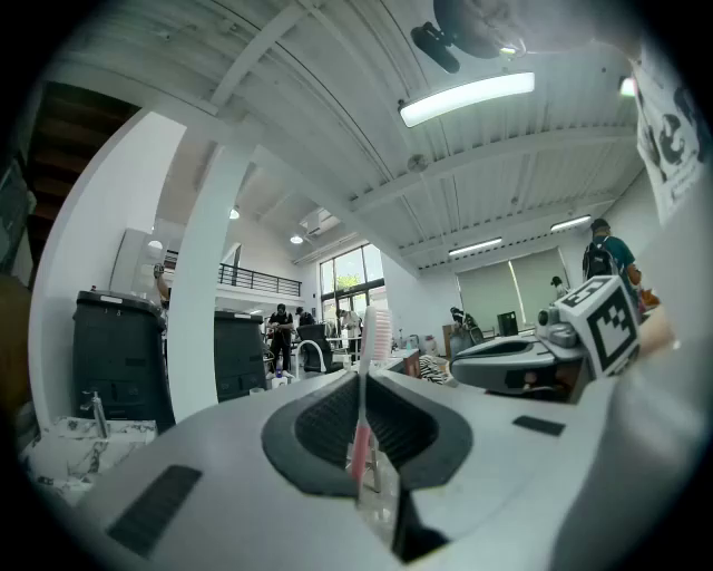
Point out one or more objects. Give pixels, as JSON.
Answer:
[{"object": "pink toothbrush", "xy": [374, 334]}]

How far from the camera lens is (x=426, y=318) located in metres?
5.09

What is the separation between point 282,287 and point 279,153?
6671 mm

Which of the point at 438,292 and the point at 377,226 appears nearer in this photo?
the point at 377,226

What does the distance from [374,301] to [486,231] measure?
4.41 metres

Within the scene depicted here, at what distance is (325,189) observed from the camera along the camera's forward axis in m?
1.75

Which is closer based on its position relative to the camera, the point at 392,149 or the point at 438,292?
the point at 392,149

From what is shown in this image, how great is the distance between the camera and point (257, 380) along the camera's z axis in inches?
40.62

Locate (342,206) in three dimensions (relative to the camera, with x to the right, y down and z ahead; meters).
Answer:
(-0.194, -0.999, 2.012)

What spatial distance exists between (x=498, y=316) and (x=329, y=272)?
6.68m

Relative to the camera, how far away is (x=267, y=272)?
674.2 centimetres

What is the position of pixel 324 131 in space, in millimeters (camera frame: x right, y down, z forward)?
(-312, -1455, 1235)

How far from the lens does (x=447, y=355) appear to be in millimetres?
4388

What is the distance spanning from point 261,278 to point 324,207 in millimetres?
5741

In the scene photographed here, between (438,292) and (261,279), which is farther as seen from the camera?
(261,279)

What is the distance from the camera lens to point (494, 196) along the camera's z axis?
2.11 metres

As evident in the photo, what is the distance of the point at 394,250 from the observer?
353.6cm

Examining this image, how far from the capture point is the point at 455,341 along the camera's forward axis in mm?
3987
